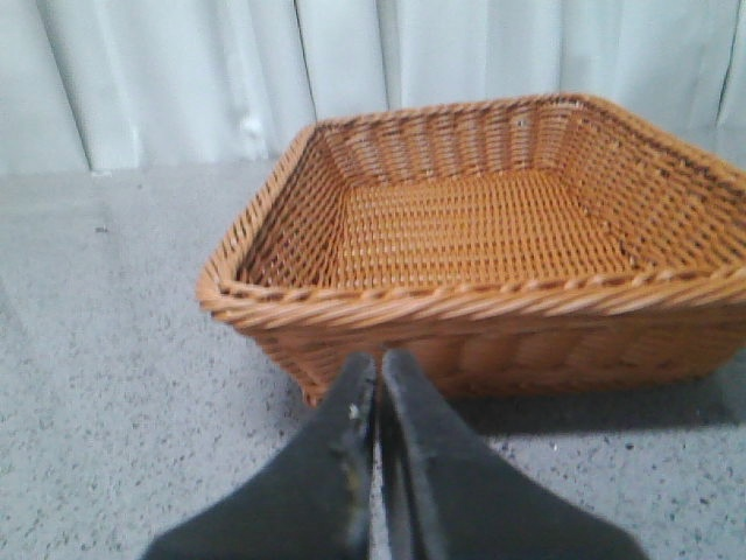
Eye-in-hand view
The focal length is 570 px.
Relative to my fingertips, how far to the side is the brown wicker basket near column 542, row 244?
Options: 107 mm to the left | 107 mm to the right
107 mm to the right
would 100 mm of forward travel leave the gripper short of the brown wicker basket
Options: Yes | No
Yes
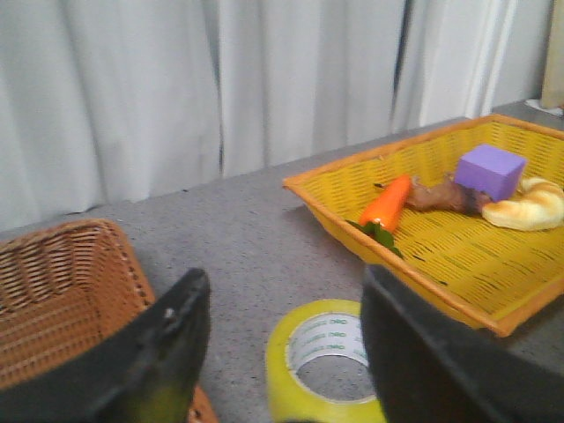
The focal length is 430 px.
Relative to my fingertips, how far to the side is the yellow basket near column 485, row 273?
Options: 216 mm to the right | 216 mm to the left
216 mm to the right
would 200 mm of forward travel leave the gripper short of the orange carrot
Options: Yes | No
Yes
